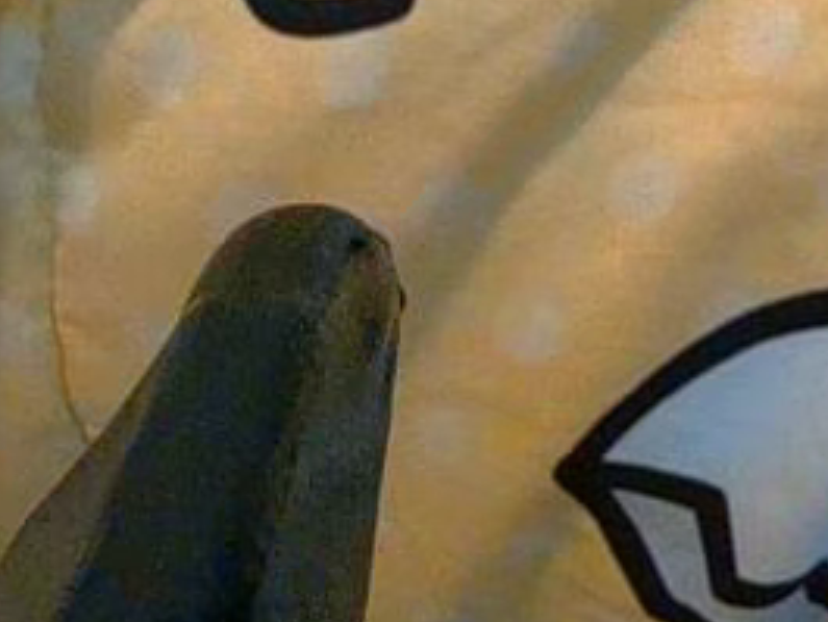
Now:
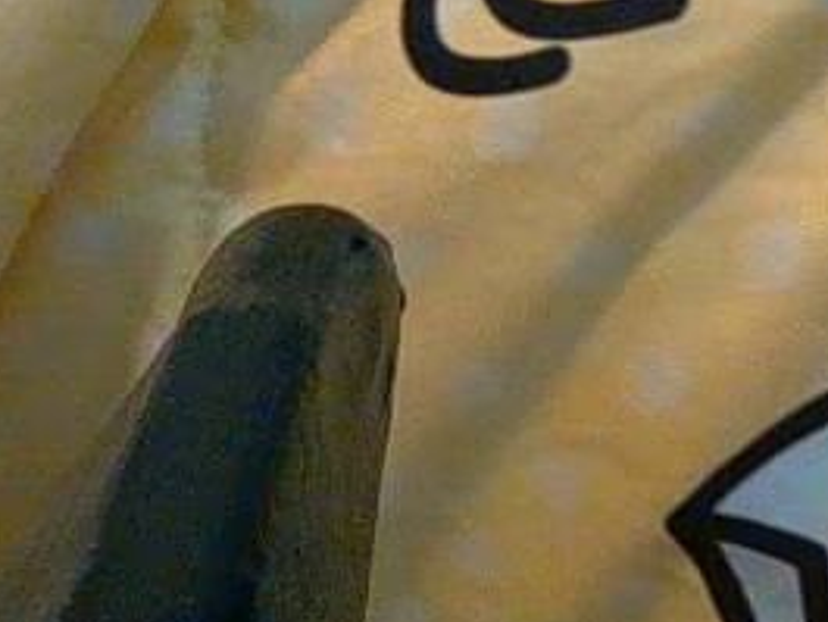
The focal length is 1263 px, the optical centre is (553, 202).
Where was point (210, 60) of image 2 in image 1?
[40, 10]
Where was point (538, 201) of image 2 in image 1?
[392, 146]
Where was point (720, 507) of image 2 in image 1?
[610, 456]
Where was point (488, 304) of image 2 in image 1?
hidden
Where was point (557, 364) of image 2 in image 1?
[427, 316]
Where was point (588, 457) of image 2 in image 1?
[469, 411]
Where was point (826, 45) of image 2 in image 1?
out of view
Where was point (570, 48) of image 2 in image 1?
out of view
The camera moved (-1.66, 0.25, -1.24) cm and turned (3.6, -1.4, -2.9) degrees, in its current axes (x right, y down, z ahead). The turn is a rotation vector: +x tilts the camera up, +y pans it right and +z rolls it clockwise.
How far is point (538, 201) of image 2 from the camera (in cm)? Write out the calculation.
Same point in image 1: (392, 146)
Lens distortion: small
Corrected for the turn = (392, 146) rotated by (-3.6, 1.4, 2.9) degrees = (424, 218)
Shift in x = 424 − 538 = -114 px
Pixels from centre = 424 − 553 = -129 px
Depth = (focal length × move right − pixels from centre × move ahead) ÷ shift = (1263 × (-1.66) − (-129) × (-1.24)) ÷ (-114) = (-2096.58 − 159.96) ÷ (-114) = -2256.54 ÷ (-114) = 19.8 cm
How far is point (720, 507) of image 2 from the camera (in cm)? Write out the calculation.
Same point in image 1: (610, 456)
Lens distortion: small
Corrected for the turn = (610, 456) rotated by (-3.6, 1.4, 2.9) degrees = (627, 543)
Shift in x = 627 − 720 = -93 px
Pixels from centre = 627 − 553 = 74 px
Depth = (focal length × move right − pixels from centre × move ahead) ÷ shift = (1263 × (-1.66) − 74 × (-1.24)) ÷ (-93) = (-2096.58 − (-91.76)) ÷ (-93) = -2004.82 ÷ (-93) = 21.6 cm
